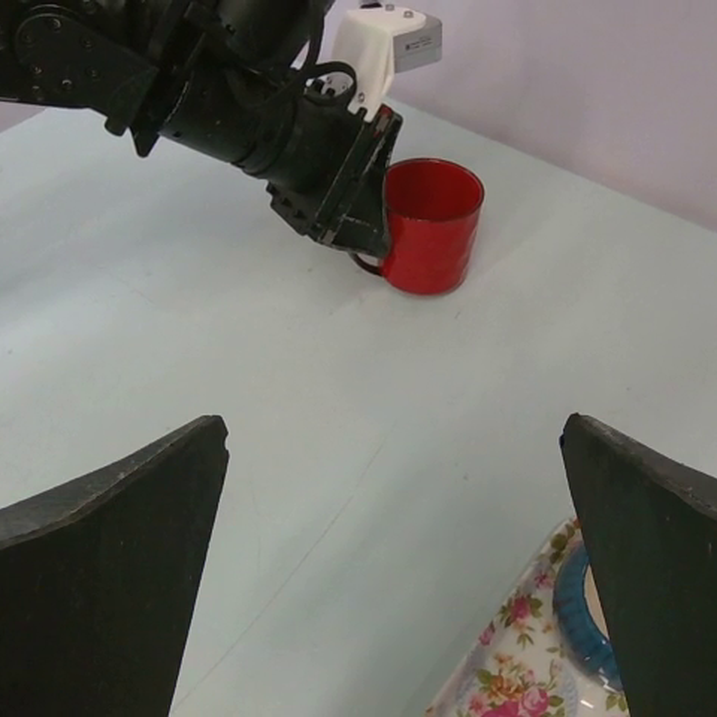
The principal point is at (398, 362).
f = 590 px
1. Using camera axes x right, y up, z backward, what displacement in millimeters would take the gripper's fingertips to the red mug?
(32, 165, -368)
